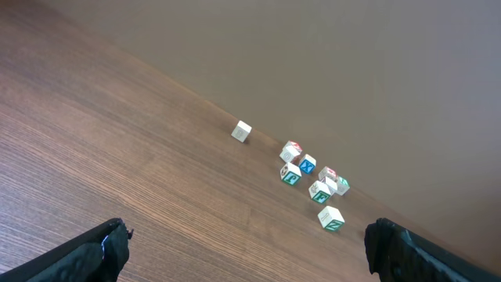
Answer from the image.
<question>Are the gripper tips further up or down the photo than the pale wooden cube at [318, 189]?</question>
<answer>Down.</answer>
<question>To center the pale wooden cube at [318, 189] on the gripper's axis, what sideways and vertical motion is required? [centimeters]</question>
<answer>13.6 centimeters right and 23.9 centimeters down.</answer>
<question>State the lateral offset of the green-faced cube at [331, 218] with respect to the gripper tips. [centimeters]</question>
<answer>14.2 centimeters right.</answer>
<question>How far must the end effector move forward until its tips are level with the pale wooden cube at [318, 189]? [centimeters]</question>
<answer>34.8 centimeters.</answer>
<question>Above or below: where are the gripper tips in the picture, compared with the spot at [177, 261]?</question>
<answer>Above.</answer>
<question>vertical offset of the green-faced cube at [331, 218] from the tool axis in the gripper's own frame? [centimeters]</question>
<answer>24.9 centimeters down.</answer>
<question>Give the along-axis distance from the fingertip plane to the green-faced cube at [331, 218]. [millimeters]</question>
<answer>274 millimeters.</answer>
